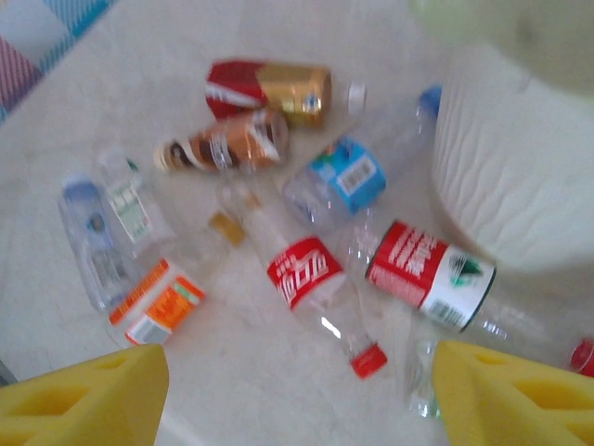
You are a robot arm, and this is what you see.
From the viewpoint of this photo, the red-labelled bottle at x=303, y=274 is 31.7 centimeters away.
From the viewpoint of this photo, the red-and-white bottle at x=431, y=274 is 29.5 centimeters away.
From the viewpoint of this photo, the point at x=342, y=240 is 34.5 centimeters away.
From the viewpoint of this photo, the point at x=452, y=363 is 8.2 centimeters away.
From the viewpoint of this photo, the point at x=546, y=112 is 15.1 centimeters away.
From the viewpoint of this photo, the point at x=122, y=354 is 8.3 centimeters away.
